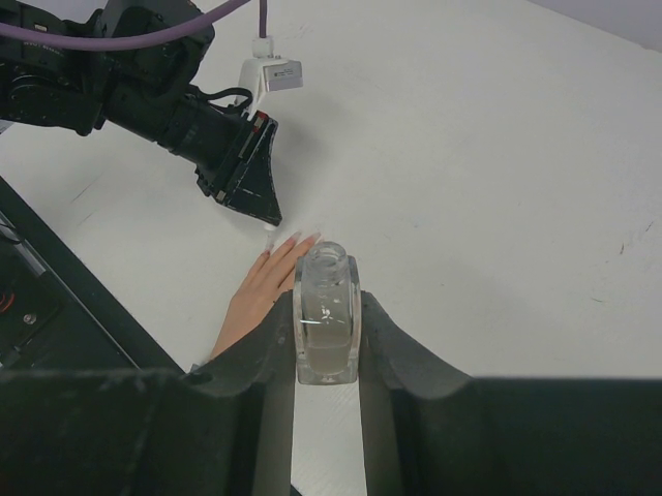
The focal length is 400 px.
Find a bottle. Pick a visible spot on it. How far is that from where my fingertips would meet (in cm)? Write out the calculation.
Where the fingertips would meet: pixel (328, 301), depth ≈ 14.9 cm
Bottle: pixel (327, 291), depth ≈ 11.9 cm
Ahead = object depth - fingertip depth = 11.9 - 14.9 = -3.0 cm
Right of the fingertips ≈ 0.0 cm
Down from the fingertips ≈ -0.6 cm
Straight-line distance = √(ahead² + right² + down²) = √((-3.0)² + 0.0² + (-0.6)²) = 3.1 cm
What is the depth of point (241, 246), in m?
0.500
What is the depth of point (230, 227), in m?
0.513
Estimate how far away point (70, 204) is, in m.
0.565
